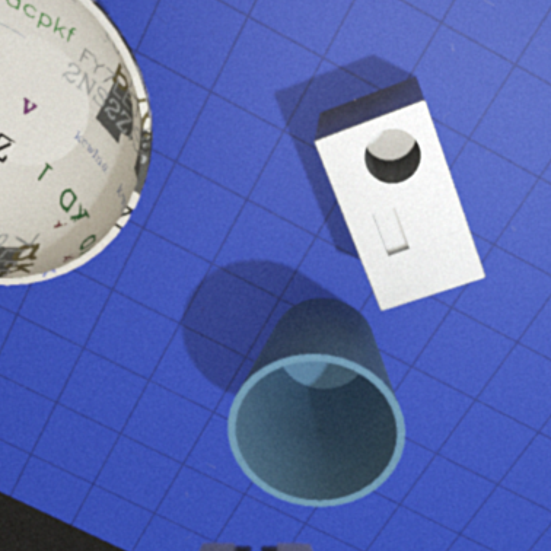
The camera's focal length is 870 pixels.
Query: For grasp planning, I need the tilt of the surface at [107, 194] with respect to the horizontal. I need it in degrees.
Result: 51 deg
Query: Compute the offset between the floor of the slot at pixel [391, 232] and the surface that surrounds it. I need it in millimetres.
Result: 5 millimetres
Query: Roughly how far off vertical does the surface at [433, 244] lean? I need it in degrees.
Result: 90 deg
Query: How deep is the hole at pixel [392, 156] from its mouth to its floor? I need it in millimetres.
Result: 36 millimetres
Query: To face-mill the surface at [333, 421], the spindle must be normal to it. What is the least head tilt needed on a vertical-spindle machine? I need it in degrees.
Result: 82 deg
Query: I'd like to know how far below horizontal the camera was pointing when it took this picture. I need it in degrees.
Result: 67 deg
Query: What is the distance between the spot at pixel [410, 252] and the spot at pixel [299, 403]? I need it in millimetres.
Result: 104 millimetres
